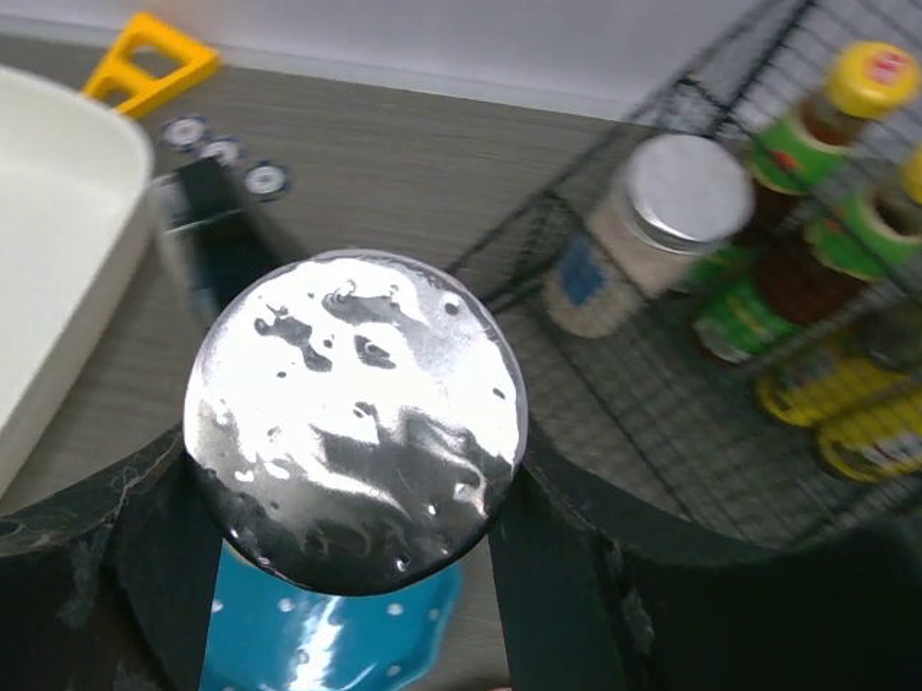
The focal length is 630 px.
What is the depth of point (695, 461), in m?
0.422
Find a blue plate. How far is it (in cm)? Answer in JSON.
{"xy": [338, 661], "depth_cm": 38.3}
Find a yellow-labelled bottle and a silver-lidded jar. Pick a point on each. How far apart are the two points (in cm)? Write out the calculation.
Yellow-labelled bottle: at (914, 434), depth ~ 31.7 cm
Silver-lidded jar: at (356, 405), depth ~ 10.2 cm
Offset in the image plane ~ 28.4 cm
Depth offset = 31.7 - 10.2 = 21.5 cm
Total distance = sqrt(offset in the image plane**2 + depth offset**2) = sqrt(28.4**2 + 21.5**2) = 35.6 cm
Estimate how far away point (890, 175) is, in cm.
26.5
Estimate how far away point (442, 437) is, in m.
0.101
